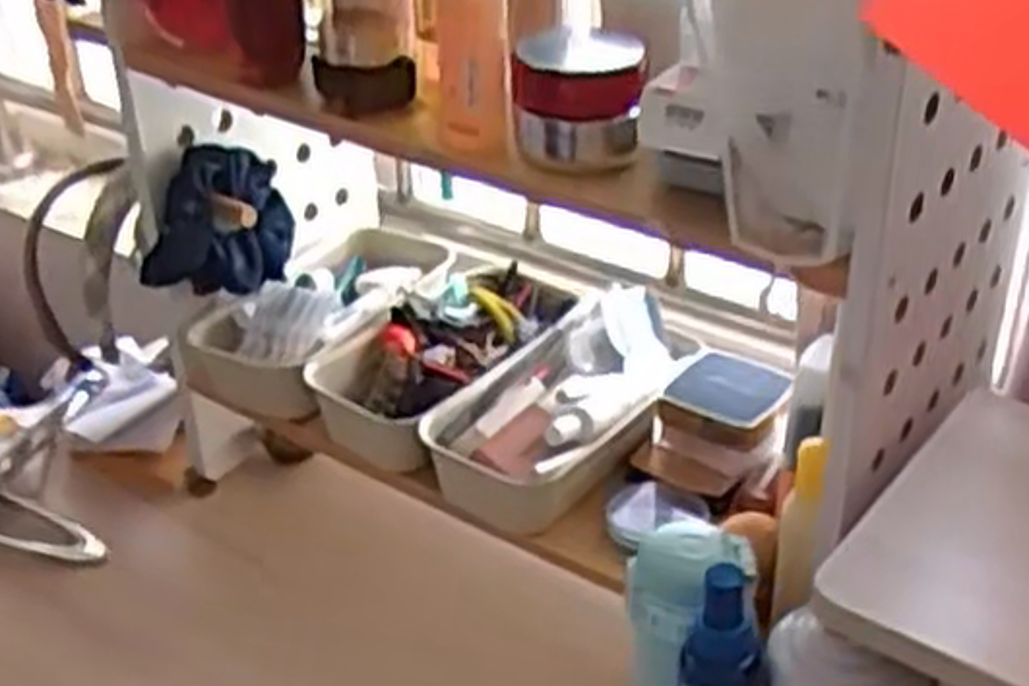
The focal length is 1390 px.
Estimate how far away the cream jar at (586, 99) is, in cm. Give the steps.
Opposite edges: (578, 29), (578, 173)
True size ≈ 7.2 cm
Size in the image = 173 − 29 = 144 px
Depth = focal length × true size ÷ size in the image = 1390 × 7.2 ÷ 144 = 69.5 cm
